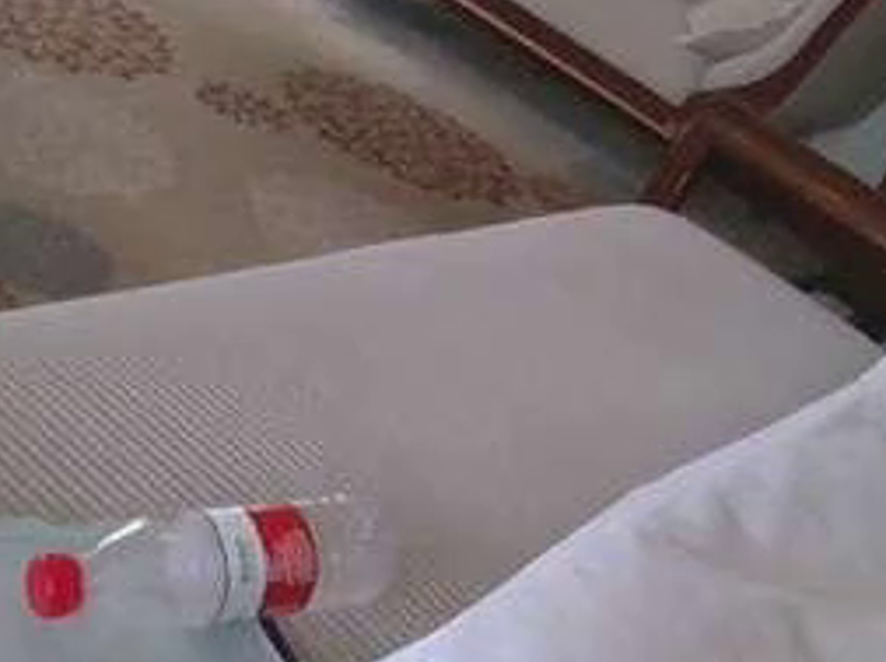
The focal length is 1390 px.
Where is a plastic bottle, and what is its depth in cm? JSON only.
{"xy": [208, 565], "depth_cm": 71.8}
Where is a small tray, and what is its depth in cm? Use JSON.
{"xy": [68, 639], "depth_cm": 68.6}
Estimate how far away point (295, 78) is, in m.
3.002
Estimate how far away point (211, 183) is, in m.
2.371
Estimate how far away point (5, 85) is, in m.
2.348
